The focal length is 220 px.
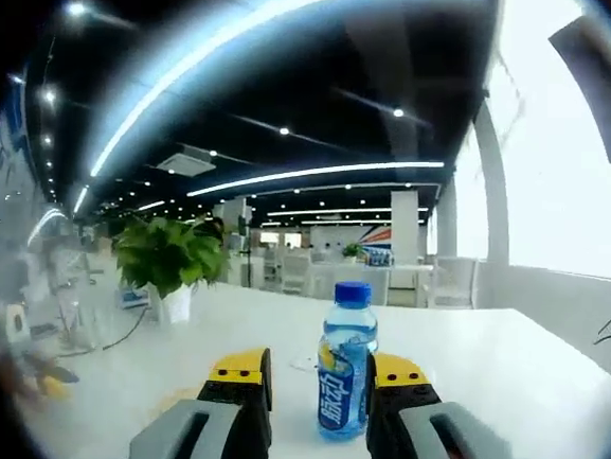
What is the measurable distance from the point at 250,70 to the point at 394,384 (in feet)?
9.086

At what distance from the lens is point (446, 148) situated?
3190 millimetres

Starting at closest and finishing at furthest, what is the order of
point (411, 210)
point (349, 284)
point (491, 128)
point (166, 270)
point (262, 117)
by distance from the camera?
point (349, 284) → point (166, 270) → point (491, 128) → point (262, 117) → point (411, 210)

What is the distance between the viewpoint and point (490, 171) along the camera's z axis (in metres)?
1.835

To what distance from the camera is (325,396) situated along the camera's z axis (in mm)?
203

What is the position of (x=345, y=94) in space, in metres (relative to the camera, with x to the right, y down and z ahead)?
(0.475, -1.698, 2.421)

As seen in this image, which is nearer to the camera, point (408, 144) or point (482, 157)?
point (482, 157)

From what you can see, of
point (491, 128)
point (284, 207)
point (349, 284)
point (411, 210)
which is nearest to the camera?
point (349, 284)

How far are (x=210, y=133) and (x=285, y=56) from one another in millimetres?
1817

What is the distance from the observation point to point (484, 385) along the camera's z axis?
0.756 feet

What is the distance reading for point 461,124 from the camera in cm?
252.1

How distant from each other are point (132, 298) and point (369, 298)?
841 millimetres

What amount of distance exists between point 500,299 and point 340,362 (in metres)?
2.273

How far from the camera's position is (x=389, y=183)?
4.772m

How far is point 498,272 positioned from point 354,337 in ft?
7.703

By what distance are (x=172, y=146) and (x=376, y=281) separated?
392.1cm

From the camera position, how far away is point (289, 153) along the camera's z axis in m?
3.783

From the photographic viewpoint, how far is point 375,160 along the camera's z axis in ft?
12.760

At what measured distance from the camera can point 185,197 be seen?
17.503ft

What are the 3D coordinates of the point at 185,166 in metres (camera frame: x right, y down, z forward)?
(-2.332, -1.237, 3.809)

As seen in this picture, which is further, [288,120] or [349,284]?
[288,120]

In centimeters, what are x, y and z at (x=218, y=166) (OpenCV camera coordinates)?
(-174.2, -126.2, 414.3)
